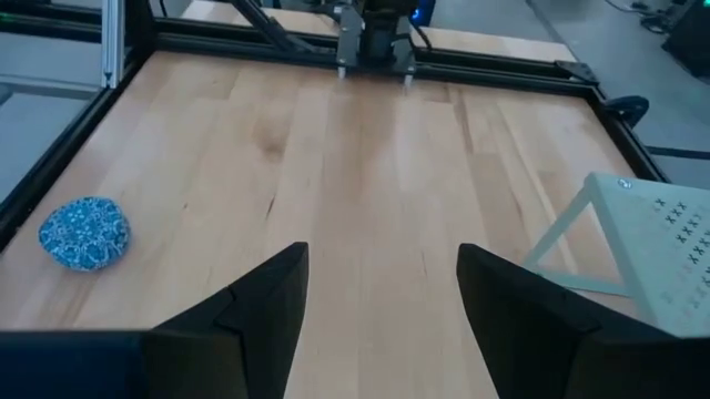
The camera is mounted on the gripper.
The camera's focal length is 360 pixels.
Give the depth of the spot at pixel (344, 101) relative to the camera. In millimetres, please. 528 millimetres.
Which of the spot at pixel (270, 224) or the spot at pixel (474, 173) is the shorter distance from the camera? The spot at pixel (270, 224).
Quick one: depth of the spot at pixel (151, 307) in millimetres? 308 millimetres.
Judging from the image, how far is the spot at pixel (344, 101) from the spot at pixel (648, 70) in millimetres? 3016 millimetres.
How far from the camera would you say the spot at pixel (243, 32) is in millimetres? 577 millimetres.
